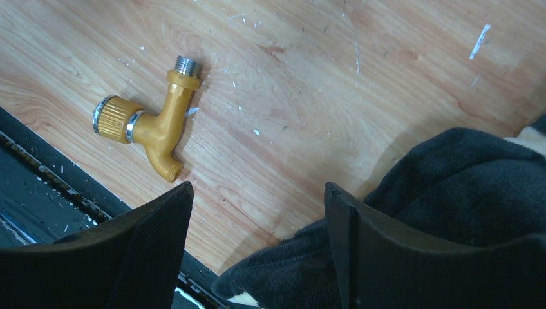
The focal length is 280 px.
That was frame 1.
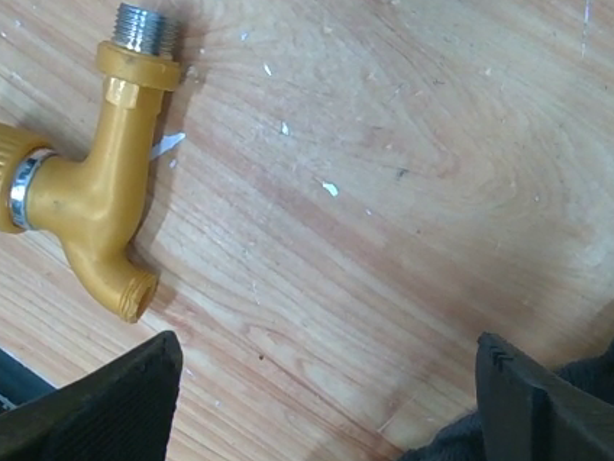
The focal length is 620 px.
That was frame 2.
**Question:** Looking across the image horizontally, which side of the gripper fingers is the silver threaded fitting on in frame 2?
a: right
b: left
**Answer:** b

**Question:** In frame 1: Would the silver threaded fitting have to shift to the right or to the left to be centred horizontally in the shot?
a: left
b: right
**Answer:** b

